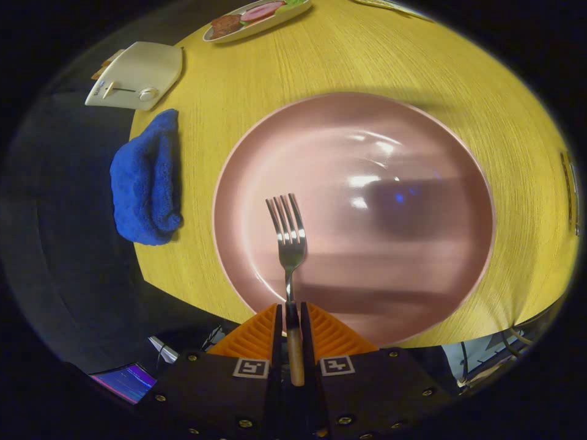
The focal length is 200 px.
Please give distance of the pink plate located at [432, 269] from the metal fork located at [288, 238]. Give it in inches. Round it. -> About 4 in, straight-line.
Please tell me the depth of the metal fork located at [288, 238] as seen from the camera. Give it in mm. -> It's roughly 154 mm from the lens.
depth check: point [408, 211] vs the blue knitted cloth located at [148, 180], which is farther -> That's the blue knitted cloth located at [148, 180].
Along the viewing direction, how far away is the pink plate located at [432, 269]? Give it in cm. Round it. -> Maybe 11 cm.
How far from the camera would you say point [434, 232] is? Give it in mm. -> Close to 110 mm.
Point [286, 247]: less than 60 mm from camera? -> No.
